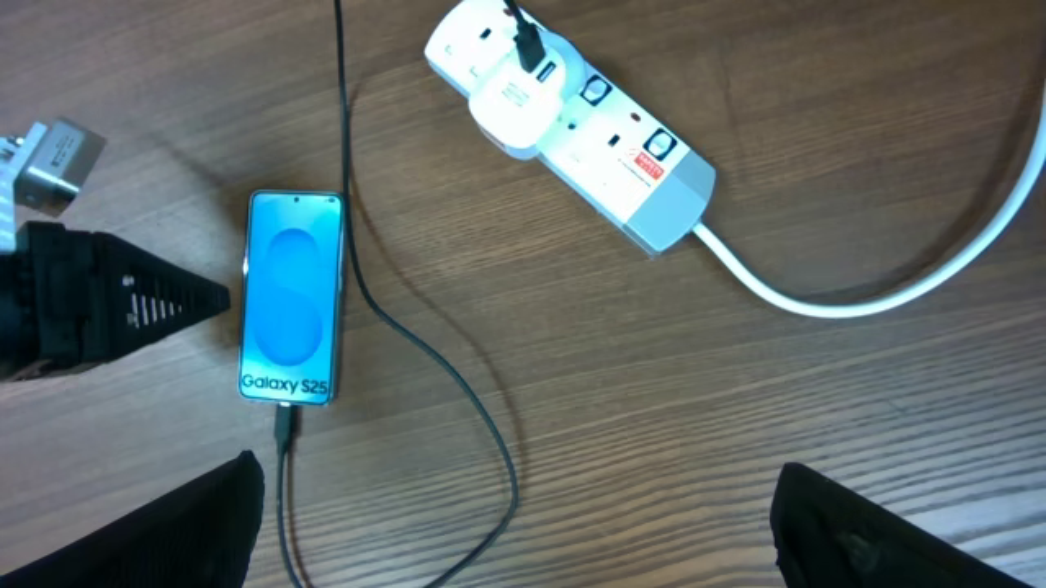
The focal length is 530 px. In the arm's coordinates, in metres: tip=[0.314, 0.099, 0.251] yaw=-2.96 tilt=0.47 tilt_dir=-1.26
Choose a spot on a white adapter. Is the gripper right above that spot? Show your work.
White adapter: at (553, 113)
Going straight down, the gripper lands at: (546, 359)
Offset right in the picture ≈ 0.005 m
Offset up in the picture ≈ 0.147 m
Picture right, in the arm's axes = (cos(yaw), sin(yaw)) = (cos(-2.96), sin(-2.96)) = (-0.984, -0.181)
Picture up, in the arm's axes = (-sin(yaw), cos(yaw)) = (0.181, -0.984)
Move = offset right × picture right + offset up × picture up = 0.005 × (-0.984, -0.181) + 0.147 × (0.181, -0.984) = (0.022, -0.146) m
New position = tip + move = (0.314, 0.099) + (0.022, -0.146) = (0.336, -0.047) m
Length of the move = √(0.022² + (-0.146)²) = 0.148 m
Lined up (within 0.02 m)? 0.148 ≥ 0.02, so no
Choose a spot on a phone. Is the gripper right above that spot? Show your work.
Phone: at (296, 219)
Going straight down, the gripper lands at: (546, 359)
Offset right in the picture ≈ -0.172 m
Offset up in the picture ≈ 0.095 m
Picture right, in the arm's axes = (cos(yaw), sin(yaw)) = (cos(-2.96), sin(-2.96)) = (-0.984, -0.181)
Picture up, in the arm's axes = (-sin(yaw), cos(yaw)) = (0.181, -0.984)
Move = offset right × picture right + offset up × picture up = -0.172 × (-0.984, -0.181) + 0.095 × (0.181, -0.984) = (0.186, -0.062) m
New position = tip + move = (0.314, 0.099) + (0.186, -0.062) = (0.500, 0.037) m
Length of the move = √(0.186² + (-0.062)²) = 0.196 m
Lined up (within 0.02 m)? 0.196 ≥ 0.02, so no
